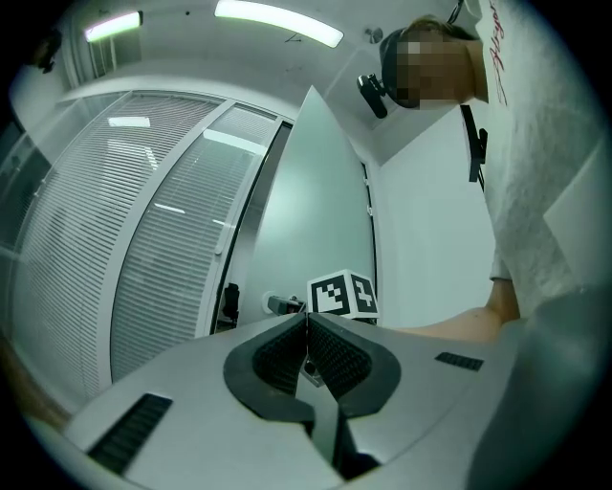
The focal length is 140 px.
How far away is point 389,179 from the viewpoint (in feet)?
4.006

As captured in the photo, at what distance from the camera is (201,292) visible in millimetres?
461

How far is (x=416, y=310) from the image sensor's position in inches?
29.14

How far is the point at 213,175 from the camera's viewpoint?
61.2 cm

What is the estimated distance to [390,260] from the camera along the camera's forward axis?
0.934m

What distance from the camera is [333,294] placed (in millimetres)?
183

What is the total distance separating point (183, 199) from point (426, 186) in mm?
1539

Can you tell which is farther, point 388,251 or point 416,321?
point 388,251

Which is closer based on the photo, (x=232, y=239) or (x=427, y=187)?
(x=232, y=239)

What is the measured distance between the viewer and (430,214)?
0.814 meters

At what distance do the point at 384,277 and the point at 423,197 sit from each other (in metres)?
0.676

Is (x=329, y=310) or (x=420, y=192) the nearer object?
(x=329, y=310)

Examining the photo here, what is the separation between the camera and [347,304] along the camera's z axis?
0.538 feet

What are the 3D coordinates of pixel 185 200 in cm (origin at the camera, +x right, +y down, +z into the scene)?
(-54.5, -19.2, 52.6)

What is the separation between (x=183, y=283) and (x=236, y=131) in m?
0.933

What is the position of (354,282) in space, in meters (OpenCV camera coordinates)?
(0.065, 0.053, 0.183)

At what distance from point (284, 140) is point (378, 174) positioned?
3.112ft
